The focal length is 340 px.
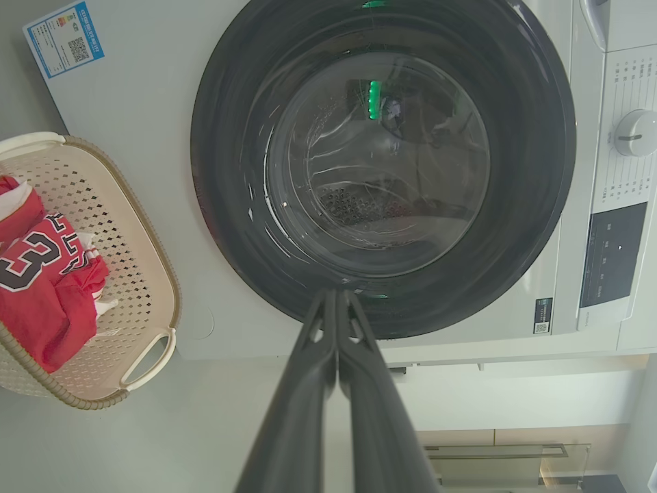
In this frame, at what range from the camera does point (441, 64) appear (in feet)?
1.271

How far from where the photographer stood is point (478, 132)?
0.418 meters

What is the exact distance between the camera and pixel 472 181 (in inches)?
17.51

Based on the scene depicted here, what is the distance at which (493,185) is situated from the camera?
0.414m

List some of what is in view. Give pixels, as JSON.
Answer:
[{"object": "dark control panel", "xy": [610, 253]}, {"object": "dial", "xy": [640, 131]}]

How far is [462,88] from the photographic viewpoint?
0.393 meters

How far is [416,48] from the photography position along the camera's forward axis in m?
0.387

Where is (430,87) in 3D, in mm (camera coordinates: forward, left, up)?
(410, -124, 193)

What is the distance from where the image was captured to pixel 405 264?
1.614ft

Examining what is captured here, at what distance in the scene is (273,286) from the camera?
1.599 feet

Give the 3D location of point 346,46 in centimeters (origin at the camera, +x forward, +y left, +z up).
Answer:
(40.2, -2.2, 23.6)
